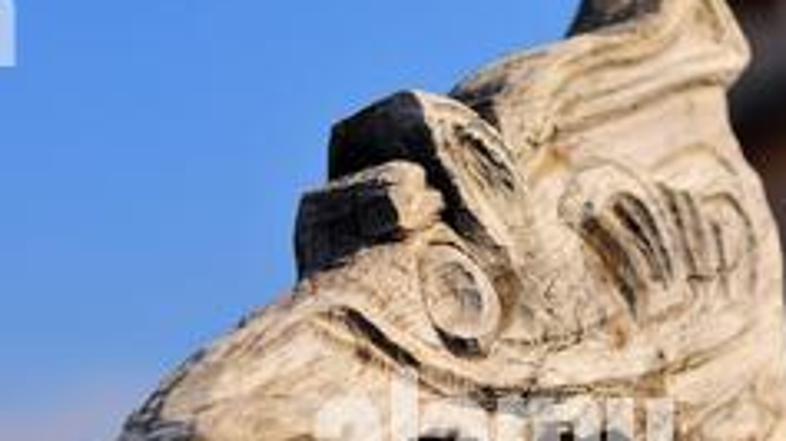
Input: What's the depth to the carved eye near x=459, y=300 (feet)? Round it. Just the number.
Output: 5
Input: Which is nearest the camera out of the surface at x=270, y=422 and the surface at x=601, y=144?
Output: surface at x=270, y=422
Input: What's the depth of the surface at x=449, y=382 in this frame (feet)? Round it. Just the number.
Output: 5
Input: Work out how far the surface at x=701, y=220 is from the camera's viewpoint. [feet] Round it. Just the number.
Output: 6
